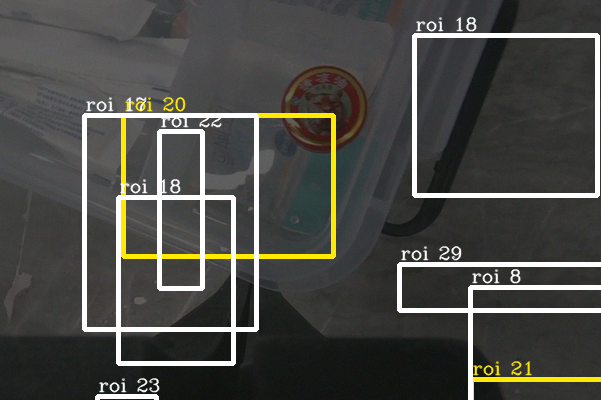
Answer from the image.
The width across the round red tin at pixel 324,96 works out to 0.024 metres.
